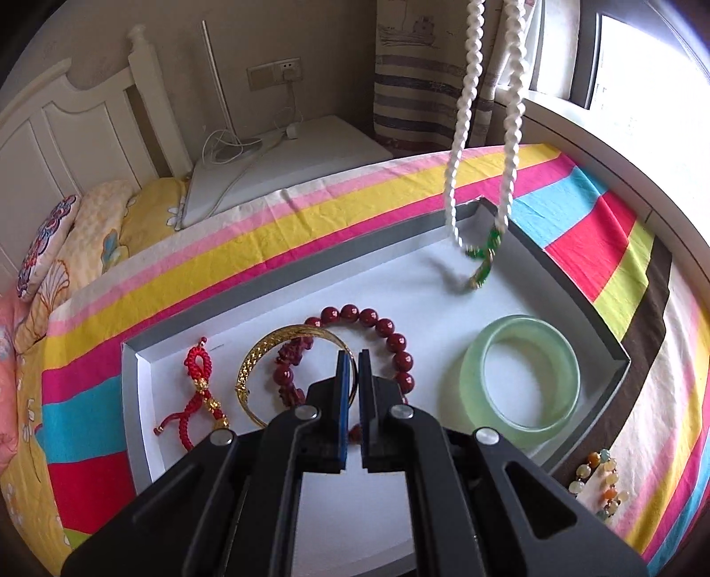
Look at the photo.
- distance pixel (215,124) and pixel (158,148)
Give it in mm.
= 202
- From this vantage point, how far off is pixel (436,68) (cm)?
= 48.2
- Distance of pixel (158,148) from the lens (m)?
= 0.608
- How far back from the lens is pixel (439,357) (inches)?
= 5.8
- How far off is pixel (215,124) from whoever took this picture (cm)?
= 66.3
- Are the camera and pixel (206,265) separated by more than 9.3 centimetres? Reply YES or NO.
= YES
